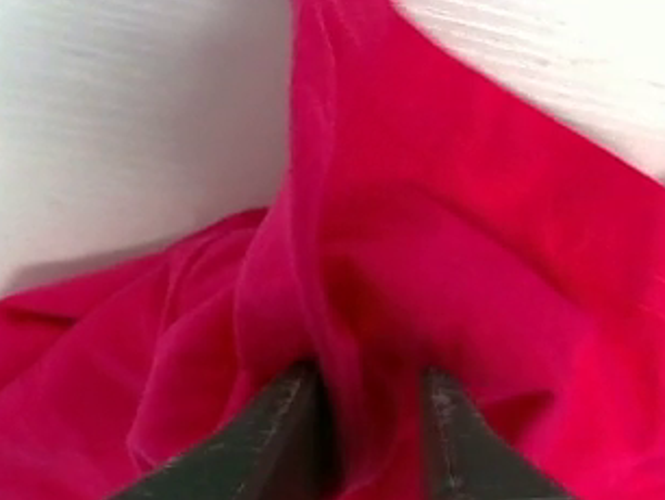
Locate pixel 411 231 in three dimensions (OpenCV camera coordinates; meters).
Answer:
(0.016, -0.003, 0.166)

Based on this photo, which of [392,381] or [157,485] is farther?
[392,381]

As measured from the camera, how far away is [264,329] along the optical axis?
0.499 feet

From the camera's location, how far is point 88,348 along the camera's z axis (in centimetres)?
20.0

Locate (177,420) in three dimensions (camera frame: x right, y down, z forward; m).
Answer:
(-0.030, 0.034, 0.170)

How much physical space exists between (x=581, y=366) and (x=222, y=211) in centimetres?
9.3

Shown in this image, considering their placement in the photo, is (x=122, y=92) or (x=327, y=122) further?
(x=122, y=92)

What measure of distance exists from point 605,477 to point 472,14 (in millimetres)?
102

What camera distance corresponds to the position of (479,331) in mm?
161

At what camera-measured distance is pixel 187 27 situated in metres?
0.18

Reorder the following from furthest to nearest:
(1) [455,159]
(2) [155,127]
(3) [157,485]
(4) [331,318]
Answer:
(2) [155,127] > (1) [455,159] > (4) [331,318] > (3) [157,485]

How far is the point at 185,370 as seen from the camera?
0.17m

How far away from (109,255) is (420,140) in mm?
86

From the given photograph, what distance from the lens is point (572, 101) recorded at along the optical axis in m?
0.19

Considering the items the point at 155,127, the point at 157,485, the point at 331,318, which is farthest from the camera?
the point at 155,127

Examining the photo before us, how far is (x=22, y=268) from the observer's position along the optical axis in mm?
217

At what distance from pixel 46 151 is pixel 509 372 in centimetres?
11.5

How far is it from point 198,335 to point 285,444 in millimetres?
62

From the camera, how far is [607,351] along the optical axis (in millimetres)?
169

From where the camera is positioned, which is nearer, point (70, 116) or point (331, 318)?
point (331, 318)

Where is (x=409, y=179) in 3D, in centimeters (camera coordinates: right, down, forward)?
(1.6, -1.4, 17.2)

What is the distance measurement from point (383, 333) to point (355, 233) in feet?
0.07

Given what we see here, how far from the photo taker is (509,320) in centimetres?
16.3
